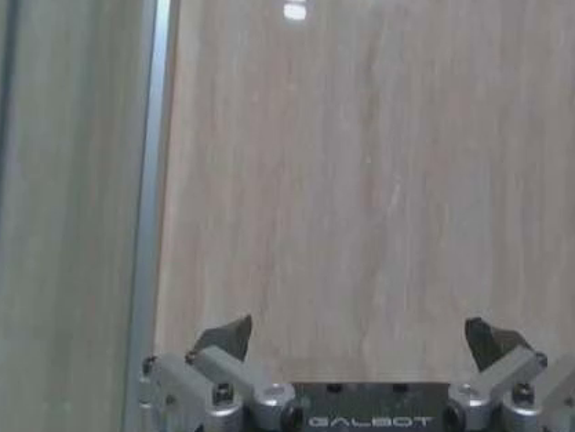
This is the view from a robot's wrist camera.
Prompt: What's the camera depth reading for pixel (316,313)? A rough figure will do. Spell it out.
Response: Seventy-nine centimetres.

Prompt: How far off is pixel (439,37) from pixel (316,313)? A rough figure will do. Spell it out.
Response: Forty-four centimetres.

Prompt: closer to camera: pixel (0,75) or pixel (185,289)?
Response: Pixel (0,75).

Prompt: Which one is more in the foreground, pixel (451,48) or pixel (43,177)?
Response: Pixel (43,177).

